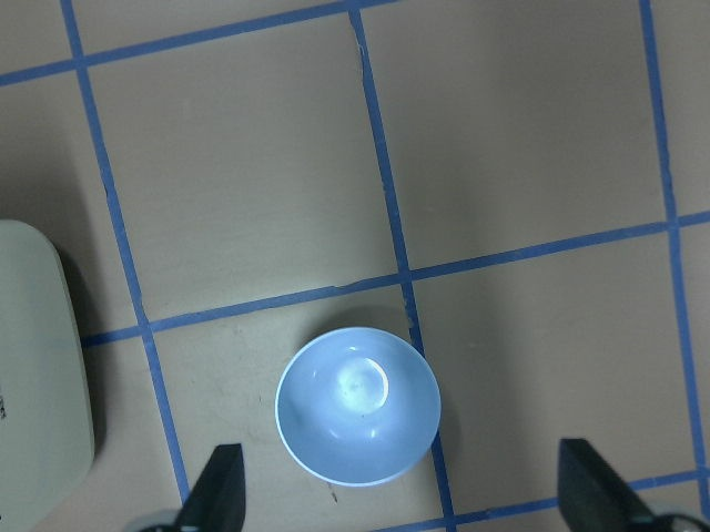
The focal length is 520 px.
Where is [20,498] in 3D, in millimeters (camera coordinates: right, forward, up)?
(-263, 395, -179)

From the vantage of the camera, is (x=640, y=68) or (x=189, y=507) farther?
(x=640, y=68)

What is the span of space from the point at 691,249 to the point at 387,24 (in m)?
0.36

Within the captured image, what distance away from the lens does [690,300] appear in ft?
1.66

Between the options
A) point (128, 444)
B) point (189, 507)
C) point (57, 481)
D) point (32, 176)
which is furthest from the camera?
point (128, 444)

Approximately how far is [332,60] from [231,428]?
1.184 ft

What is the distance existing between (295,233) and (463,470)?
11.42 inches

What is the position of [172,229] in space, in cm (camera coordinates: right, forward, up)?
(-17.8, 48.1, 3.2)

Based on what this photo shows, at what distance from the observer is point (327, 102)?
469mm

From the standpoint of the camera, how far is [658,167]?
0.48 meters

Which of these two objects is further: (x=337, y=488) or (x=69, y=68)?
(x=337, y=488)

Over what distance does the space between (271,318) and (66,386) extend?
0.18m

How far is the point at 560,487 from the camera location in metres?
0.14

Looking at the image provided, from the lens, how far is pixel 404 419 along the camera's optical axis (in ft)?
1.54

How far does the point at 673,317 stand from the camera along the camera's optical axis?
0.51 meters

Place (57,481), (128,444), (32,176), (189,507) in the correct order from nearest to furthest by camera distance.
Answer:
(189,507) → (57,481) → (32,176) → (128,444)

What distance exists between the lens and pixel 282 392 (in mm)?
456

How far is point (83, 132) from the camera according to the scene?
46.6cm

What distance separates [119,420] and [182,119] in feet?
0.97

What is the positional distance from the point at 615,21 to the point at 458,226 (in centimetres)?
23.0

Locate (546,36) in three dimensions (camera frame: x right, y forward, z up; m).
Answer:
(0.164, 0.467, 0.206)

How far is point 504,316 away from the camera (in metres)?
0.50
